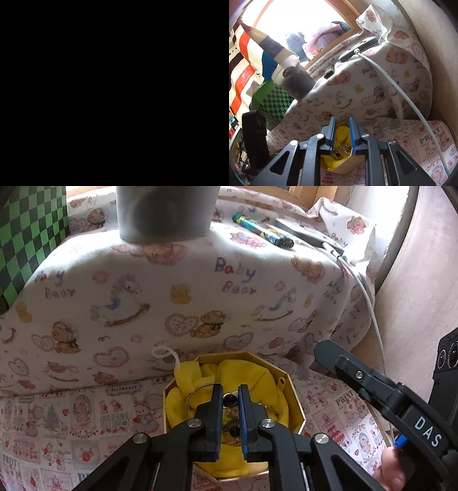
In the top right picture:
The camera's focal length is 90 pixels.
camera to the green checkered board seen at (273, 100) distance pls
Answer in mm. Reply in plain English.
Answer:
228 mm from the camera.
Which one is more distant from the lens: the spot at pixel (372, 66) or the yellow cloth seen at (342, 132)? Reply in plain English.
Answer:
The yellow cloth seen at (342, 132) is the farther one.
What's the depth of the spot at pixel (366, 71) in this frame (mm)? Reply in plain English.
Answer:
Depth: 145 mm.
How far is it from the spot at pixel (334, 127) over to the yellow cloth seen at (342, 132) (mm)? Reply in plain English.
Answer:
Around 104 mm, point to point.
